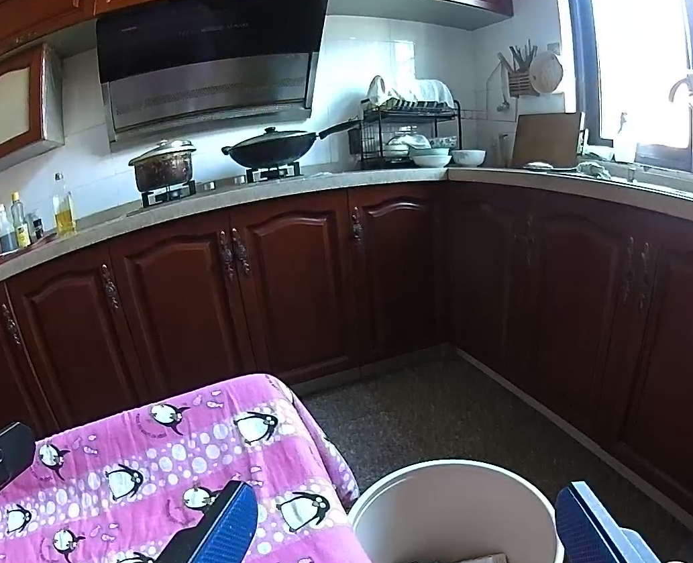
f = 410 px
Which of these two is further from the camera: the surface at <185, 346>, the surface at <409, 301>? Between the surface at <409, 301> and the surface at <185, 346>, the one that lies farther from the camera is the surface at <409, 301>.
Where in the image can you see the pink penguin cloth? <278, 545>
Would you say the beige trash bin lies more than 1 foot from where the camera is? yes
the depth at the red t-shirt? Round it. I can't see the red t-shirt here.
